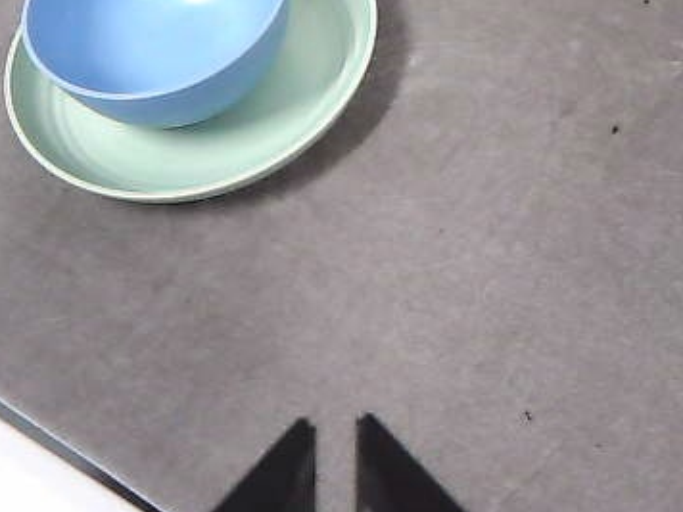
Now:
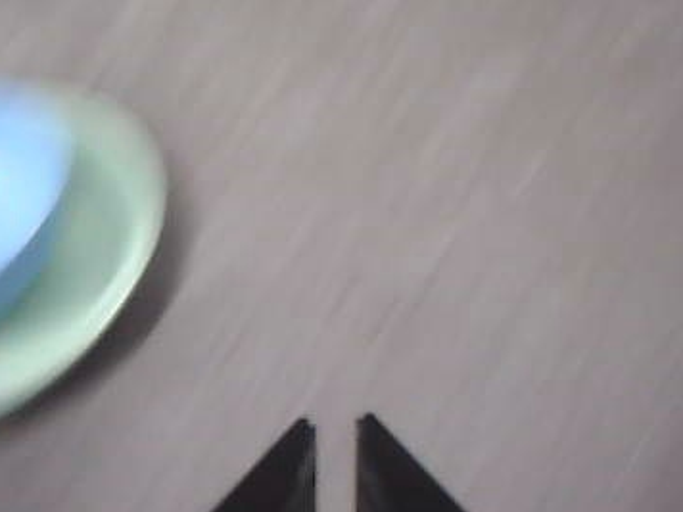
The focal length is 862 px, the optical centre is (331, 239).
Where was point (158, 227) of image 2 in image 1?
[371, 42]
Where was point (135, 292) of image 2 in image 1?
[352, 99]
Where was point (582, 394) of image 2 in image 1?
out of view
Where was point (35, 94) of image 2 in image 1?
out of view
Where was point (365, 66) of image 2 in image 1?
out of view
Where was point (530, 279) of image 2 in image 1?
out of view
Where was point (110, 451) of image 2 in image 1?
[324, 246]
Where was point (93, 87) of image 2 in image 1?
out of view
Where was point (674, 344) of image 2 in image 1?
out of view
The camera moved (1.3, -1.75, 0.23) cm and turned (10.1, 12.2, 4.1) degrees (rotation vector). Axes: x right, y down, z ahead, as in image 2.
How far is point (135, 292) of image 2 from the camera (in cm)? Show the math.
Match in image 1: (352, 99)
Lens distortion: small
With the camera's turn undone = (352, 99) rotated by (-10.1, -12.2, -4.1) degrees = (162, 257)
Parallax in y = 257 - 292 = -35 px
Pixels from centre = 257 - 239 = 18 px
Depth = (focal length × move down - pixels from centre × move ahead) / parallax = (862 × (-1.75) - 18 × 0.23) / (-35) = (-1508.5 - 4.14) / (-35) = -1512.64 / (-35) = 43.2 cm
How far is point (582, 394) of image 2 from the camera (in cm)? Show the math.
Match in image 1: out of view, so can't triangulate
Depth by eye ≈ 39.8 cm
